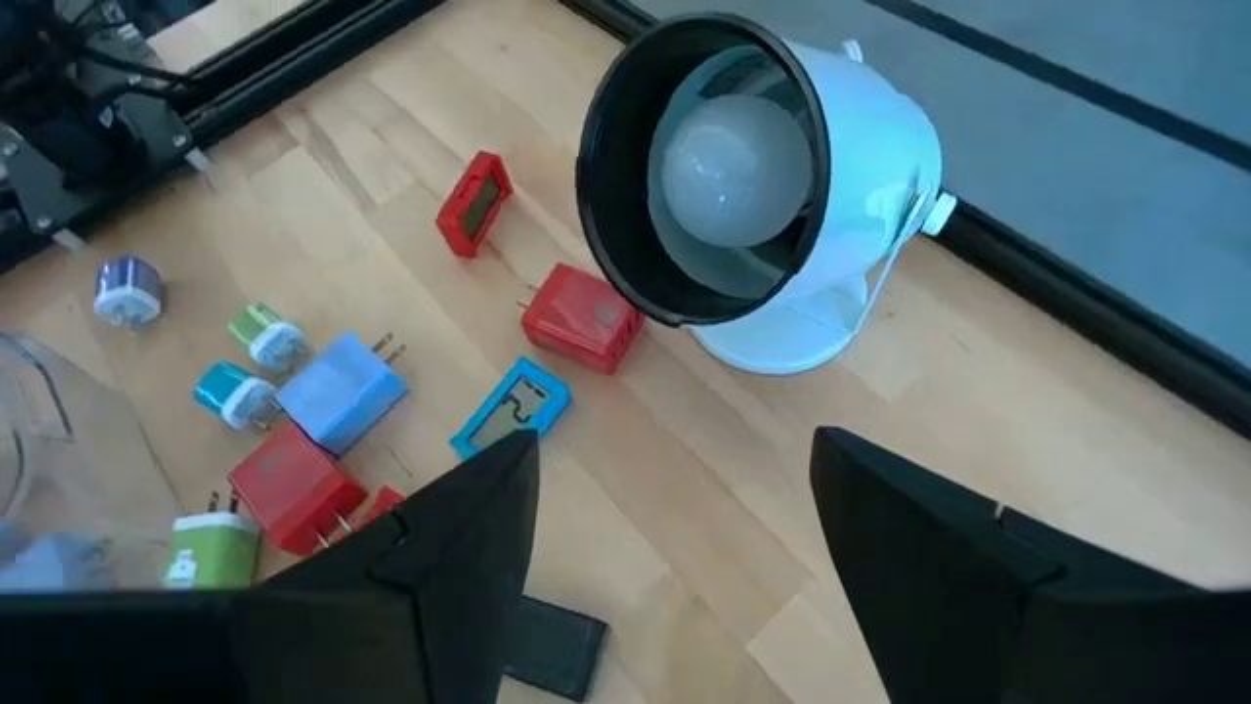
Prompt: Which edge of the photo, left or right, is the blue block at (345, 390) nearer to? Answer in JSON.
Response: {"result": "left"}

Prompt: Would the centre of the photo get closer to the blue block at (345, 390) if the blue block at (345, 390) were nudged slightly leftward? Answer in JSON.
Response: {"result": "no"}

